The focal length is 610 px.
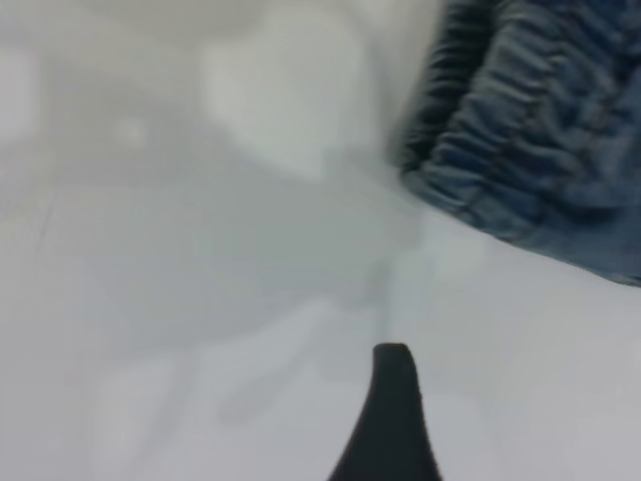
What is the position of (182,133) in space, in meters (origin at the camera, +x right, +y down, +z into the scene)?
(-0.041, -0.033, 0.176)

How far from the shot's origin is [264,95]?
17.8 cm

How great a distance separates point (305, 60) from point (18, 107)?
0.259ft

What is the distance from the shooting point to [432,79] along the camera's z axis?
189 mm

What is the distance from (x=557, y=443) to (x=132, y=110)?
0.603 ft

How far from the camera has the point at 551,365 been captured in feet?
0.722

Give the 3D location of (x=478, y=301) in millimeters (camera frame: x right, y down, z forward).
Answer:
(51, 18, 209)

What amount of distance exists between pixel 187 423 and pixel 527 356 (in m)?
0.117

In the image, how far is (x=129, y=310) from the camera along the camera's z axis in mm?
182

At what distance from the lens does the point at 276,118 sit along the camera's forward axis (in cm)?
18.1

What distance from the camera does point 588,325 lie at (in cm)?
22.2

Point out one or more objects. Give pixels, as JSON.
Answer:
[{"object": "gathered waistband", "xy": [541, 130]}]

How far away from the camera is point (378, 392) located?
0.105 metres

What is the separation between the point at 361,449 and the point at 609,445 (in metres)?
0.180

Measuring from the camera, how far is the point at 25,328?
17.5 cm
